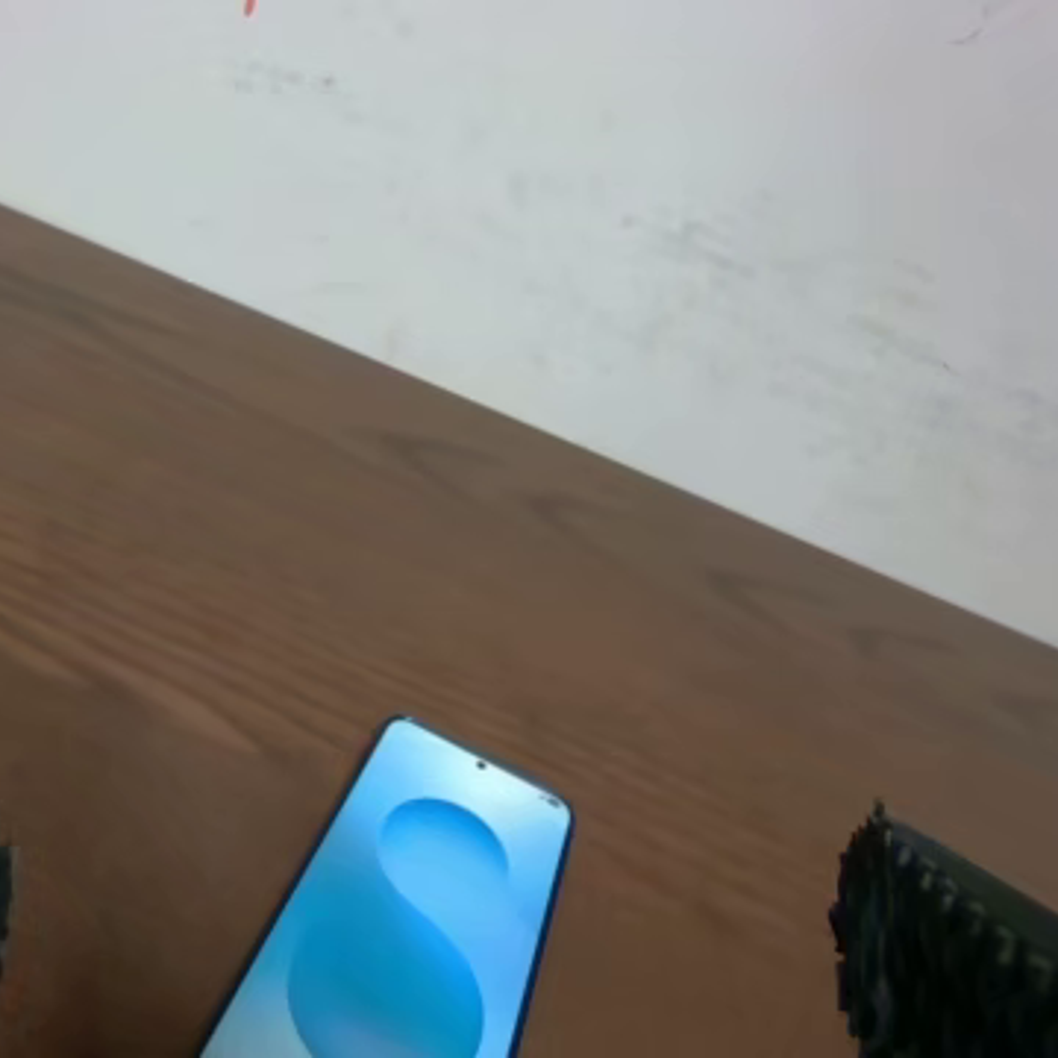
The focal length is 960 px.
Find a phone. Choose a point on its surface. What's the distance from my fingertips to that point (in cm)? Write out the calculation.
Where the fingertips would meet: pixel (420, 868), depth ≈ 9.5 cm
Phone: pixel (395, 959), depth ≈ 26.4 cm
Ahead = object depth − fingertip depth = 26.4 − 9.5 = 16.9 cm
Right of the fingertips ≈ -0.9 cm
Down from the fingertips ≈ 8.5 cm
Total distance = √(ahead² + right² + down²) = √(16.9² + (-0.9)² + 8.5²) = 18.9 cm
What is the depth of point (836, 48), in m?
0.498
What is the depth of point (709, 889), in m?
0.342
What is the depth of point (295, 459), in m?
0.475
